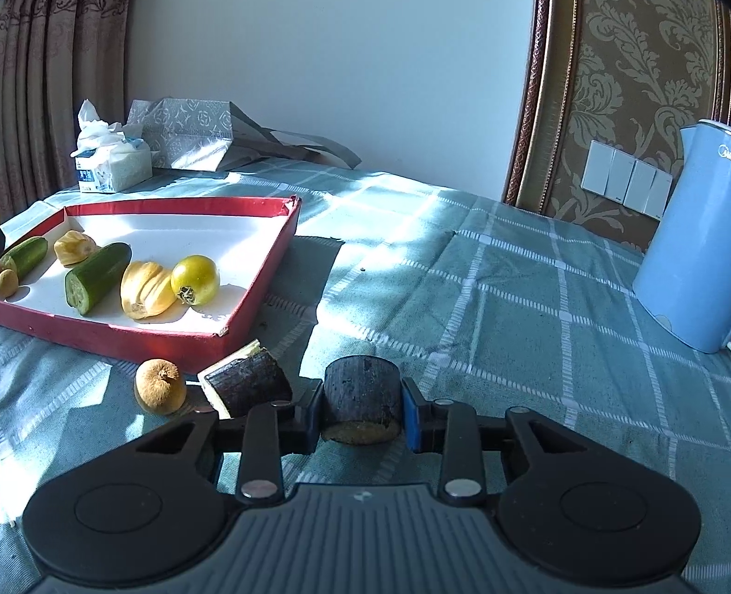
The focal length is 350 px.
- Point x=404, y=397 — depth? Use inches. Answer in JSON.
- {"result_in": 4.7}
- Estimate the camera's range to point x=456, y=463. Use inches. Answer in JSON.
- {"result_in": 2.6}
- Tell me the distance between point x=646, y=279 and point x=80, y=198. Use inches. Answer in JSON.
- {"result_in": 32.8}
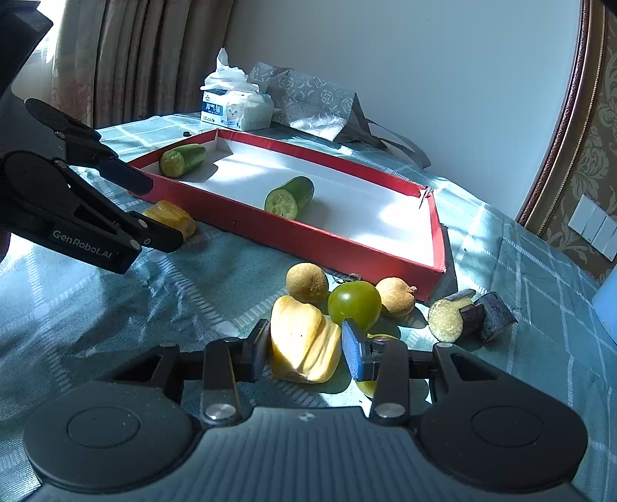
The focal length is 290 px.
- Point x=80, y=185 — depth? Use inches. Answer in JSON.
- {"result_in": 4.5}
- Estimate the camera's range to point x=103, y=297. Use inches. Answer in JSON.
- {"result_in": 6.1}
- Tell me the distance between point x=80, y=185 and point x=284, y=263. Use inches. Answer in JSON.
- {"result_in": 6.3}
